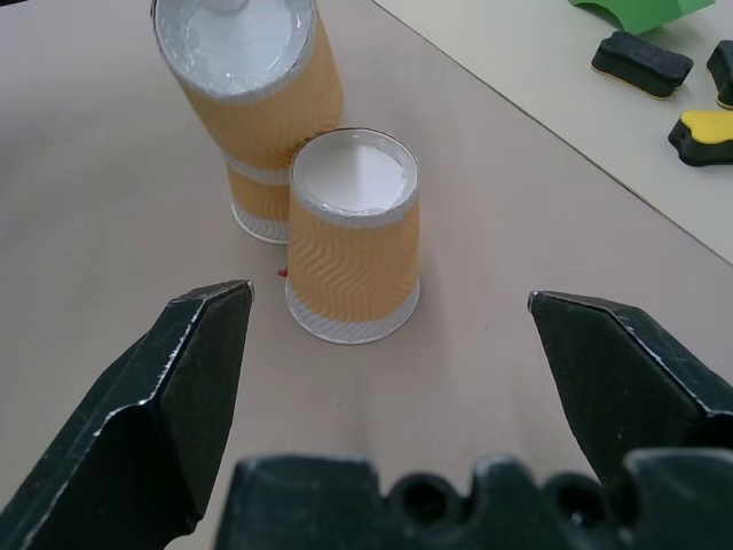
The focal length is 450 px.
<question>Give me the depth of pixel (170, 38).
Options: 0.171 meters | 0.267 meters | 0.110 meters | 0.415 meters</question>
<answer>0.171 meters</answer>
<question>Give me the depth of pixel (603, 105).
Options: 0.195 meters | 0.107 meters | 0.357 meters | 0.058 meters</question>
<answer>0.357 meters</answer>
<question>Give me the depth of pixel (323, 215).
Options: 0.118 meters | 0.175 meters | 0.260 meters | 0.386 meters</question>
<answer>0.175 meters</answer>
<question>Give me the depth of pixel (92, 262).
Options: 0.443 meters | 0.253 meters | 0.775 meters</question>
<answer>0.253 meters</answer>
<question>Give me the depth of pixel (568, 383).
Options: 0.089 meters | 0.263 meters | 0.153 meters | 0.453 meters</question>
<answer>0.089 meters</answer>
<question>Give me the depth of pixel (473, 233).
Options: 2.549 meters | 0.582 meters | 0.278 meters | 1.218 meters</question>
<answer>0.278 meters</answer>
